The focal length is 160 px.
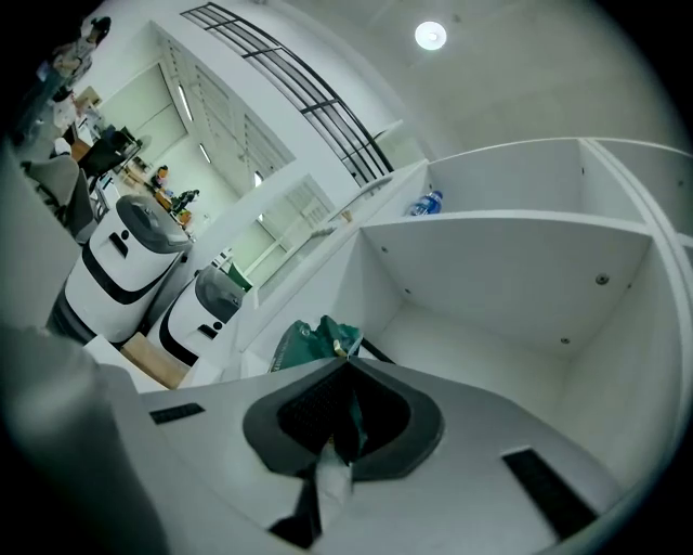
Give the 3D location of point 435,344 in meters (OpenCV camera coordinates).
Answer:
(0.178, 0.135, 0.295)

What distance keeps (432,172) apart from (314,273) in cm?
43.5

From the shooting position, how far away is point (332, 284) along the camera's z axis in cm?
30.5

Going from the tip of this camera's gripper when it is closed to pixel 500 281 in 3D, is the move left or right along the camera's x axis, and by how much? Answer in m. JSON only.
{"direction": "right", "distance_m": 0.201}

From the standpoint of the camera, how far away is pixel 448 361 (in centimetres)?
25.6

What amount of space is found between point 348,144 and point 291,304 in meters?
2.531

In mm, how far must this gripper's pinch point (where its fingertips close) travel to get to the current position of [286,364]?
57

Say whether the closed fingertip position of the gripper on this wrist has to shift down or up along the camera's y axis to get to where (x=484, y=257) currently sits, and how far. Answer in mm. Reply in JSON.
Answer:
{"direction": "up", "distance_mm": 77}

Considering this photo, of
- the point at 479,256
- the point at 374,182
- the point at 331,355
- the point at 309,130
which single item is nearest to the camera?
the point at 331,355

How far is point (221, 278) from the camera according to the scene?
0.995 m

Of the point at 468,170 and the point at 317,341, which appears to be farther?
the point at 468,170

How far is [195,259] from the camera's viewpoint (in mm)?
1167

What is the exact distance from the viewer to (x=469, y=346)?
0.250 meters

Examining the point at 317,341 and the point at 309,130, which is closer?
the point at 317,341

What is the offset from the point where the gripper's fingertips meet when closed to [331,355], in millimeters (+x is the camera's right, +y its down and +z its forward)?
(-6, 11, 21)

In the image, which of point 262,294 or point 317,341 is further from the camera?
point 262,294

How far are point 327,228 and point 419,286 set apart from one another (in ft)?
0.857

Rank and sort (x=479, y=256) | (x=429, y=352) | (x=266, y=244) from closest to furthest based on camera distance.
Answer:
(x=479, y=256)
(x=429, y=352)
(x=266, y=244)

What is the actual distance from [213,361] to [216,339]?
81mm

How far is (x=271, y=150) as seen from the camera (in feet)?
6.690

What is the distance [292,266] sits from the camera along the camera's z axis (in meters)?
0.404

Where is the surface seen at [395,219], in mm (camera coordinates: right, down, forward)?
(76, -92, 247)

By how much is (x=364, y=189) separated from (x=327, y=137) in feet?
6.556

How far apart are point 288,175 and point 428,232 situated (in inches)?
70.12

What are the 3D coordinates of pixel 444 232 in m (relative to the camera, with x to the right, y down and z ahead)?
(0.121, -0.056, 0.185)

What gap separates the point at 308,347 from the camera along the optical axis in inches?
5.48

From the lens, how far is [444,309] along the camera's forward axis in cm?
31.0
